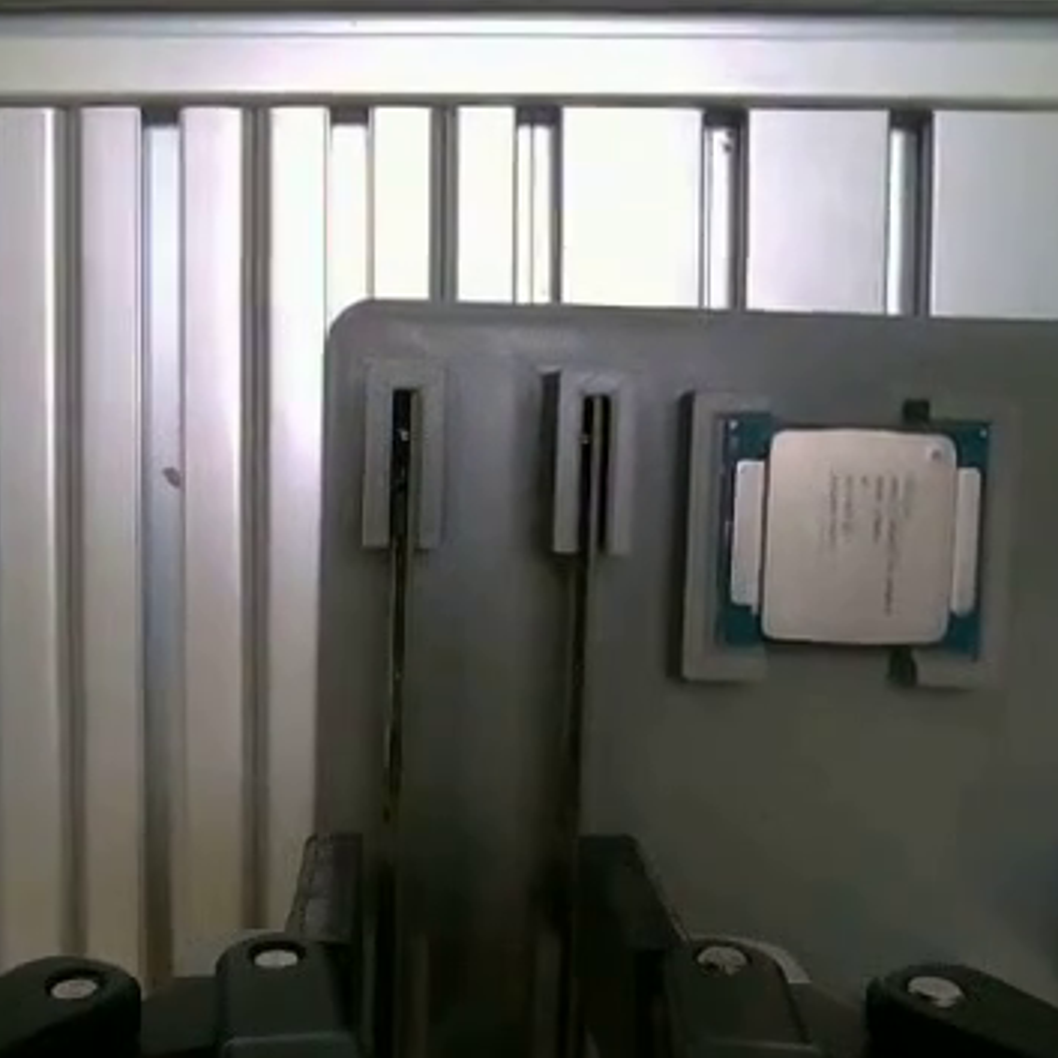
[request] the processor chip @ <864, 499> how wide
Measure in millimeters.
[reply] Roughly 38 mm
